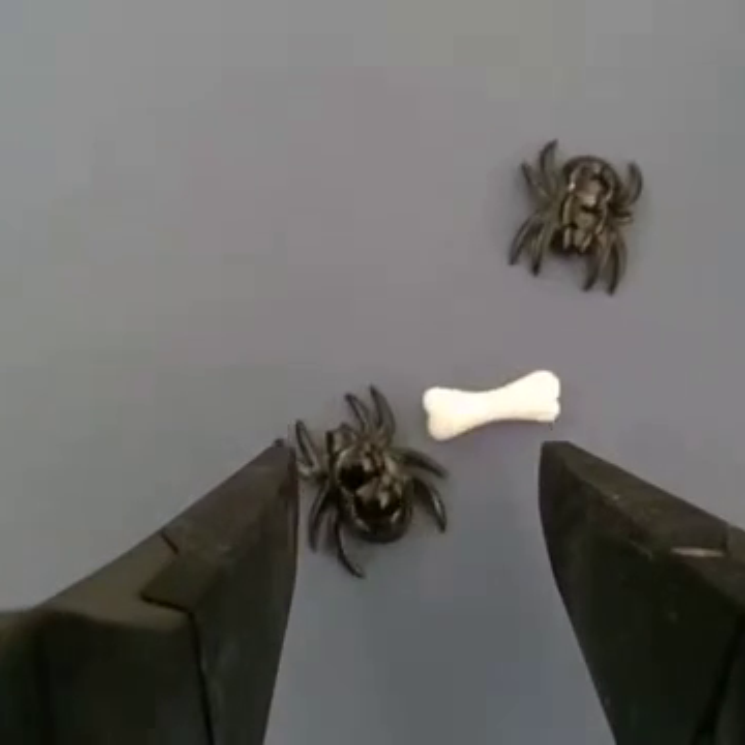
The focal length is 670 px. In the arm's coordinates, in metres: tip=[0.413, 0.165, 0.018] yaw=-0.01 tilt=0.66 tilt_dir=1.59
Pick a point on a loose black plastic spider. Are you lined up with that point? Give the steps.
Loose black plastic spider: at (369, 481)
Where the gripper would land if lowered straight down: (412, 495)
Offset right in the image ≈ -0.008 m
Offset up in the image ≈ 0.002 m
Image right, in the arm's axes = (cos(yaw), sin(yaw)) = (cos(-0.01), sin(-0.01)) = (1.000, -0.010)
Image up, in the arm's axes = (-sin(yaw), cos(yaw)) = (0.010, 1.000)
Move = offset right * image right + offset up * image up = -0.008 * (1.000, -0.010) + 0.002 * (0.010, 1.000) = (-0.008, 0.002) m
Goal = tip + move = (0.413, 0.165) + (-0.008, 0.002) = (0.405, 0.167) m
Length of the move = sqrt((-0.008)^2 + 0.002^2) = 0.008 m
Lined up (within 0.02 m)? 0.008 < 0.02, so yes
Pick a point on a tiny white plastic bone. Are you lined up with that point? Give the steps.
Tiny white plastic bone: at (493, 404)
Where the gripper would land if lowered straight down: (412, 495)
Offset right in the image ≈ 0.015 m
Offset up in the image ≈ 0.016 m
Image right, in the arm's axes = (cos(yaw), sin(yaw)) = (cos(-0.01), sin(-0.01)) = (1.000, -0.010)
Image up, in the arm's axes = (-sin(yaw), cos(yaw)) = (0.010, 1.000)
Move = offset right * image right + offset up * image up = 0.015 * (1.000, -0.010) + 0.016 * (0.010, 1.000) = (0.015, 0.016) m
Goal = tip + move = (0.413, 0.165) + (0.015, 0.016) = (0.428, 0.181) m
Length of the move = sqrt(0.015^2 + 0.016^2) = 0.022 m
Lined up (within 0.02 m)? 0.022 >= 0.02, so no
